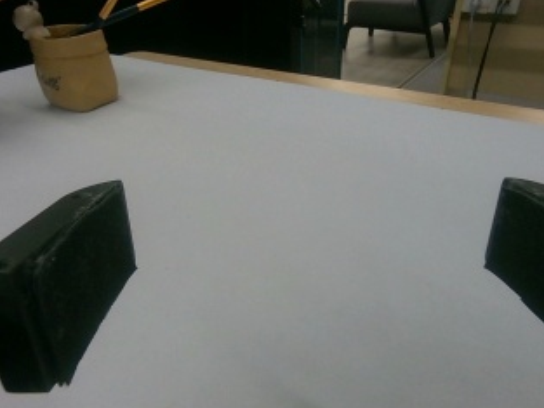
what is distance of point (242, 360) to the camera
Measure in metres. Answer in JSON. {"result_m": 0.163}
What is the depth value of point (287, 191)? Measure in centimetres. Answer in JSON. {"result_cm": 26.9}
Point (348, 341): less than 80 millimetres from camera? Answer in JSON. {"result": false}
